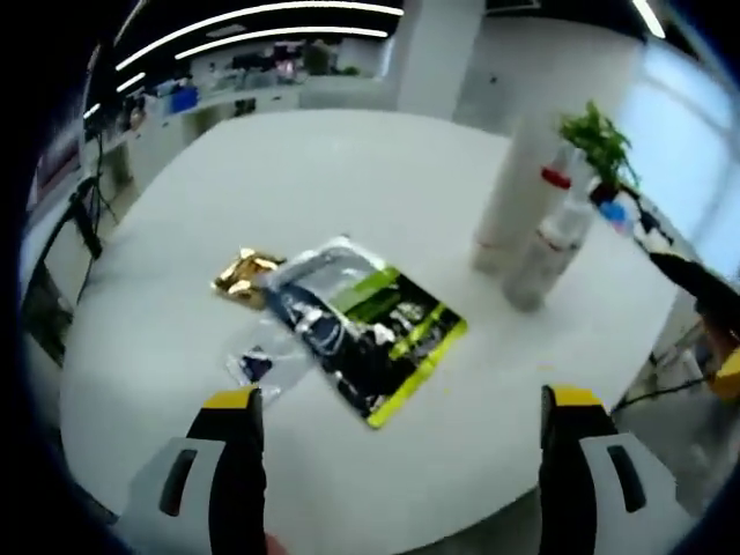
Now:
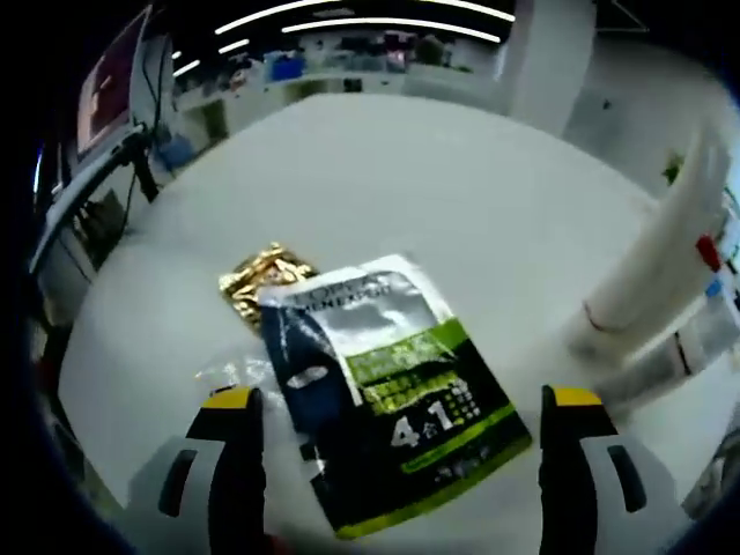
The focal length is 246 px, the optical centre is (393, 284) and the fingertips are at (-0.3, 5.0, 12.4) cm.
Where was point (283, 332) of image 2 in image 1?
[281, 298]
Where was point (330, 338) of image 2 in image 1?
[314, 293]
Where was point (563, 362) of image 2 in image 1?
[470, 274]
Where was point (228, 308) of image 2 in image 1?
[225, 301]
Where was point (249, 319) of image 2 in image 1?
[247, 302]
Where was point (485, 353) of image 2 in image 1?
[414, 280]
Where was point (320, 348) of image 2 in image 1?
[311, 300]
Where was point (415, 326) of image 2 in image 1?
[365, 274]
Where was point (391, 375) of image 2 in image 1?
[360, 303]
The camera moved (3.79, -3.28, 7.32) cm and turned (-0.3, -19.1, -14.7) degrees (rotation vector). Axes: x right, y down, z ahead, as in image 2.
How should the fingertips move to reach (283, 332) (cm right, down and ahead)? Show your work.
Match in image 1: (281, 298)
Lens distortion: small
With the camera's turn undone = (281, 298) rotated by (0.3, 19.1, 14.7) degrees = (369, 279)
Shift in x = 369 - 283 = 86 px
Pixels from centre = 369 - 393 = -24 px
Depth = (focal length · move right - pixels from centre · move ahead) / shift = (246 · 3.79 - (-24) · 7.32) / 86 = (932.34 - (-175.68)) / 86 = 1108.02 / 86 = 12.9 cm
Right of the camera ≈ -6.3 cm
Down from the camera ≈ 2.8 cm
Offset = (right, down, depth) - fingertips = (-6.3, 2.8, 12.9) - (-0.3, 5.0, 12.4) = (-6.0, -2.2, 0.5) cm
Would the fingertips close on that exact spot? no
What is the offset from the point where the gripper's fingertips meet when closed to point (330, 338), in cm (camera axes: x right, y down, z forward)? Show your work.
Match in image 1: (314, 293)
Lens distortion: small
With the camera's turn undone = (314, 293) rotated by (0.3, 19.1, 14.7) degrees = (398, 282)
Shift in x = 398 - 330 = 68 px
Pixels from centre = 398 - 393 = 5 px
Depth = (focal length · move right - pixels from centre · move ahead) / shift = (246 · 3.79 - 5 · 7.32) / 68 = (932.34 - 36.6) / 68 = 895.74 / 68 = 13.2 cm
Right of the camera ≈ -3.6 cm
Down from the camera ≈ 3.0 cm
Offset = (right, down, depth) - fingertips = (-3.6, 3.0, 13.2) - (-0.3, 5.0, 12.4) = (-3.3, -2.0, 0.8) cm
Would the fingertips close on that exact spot? no
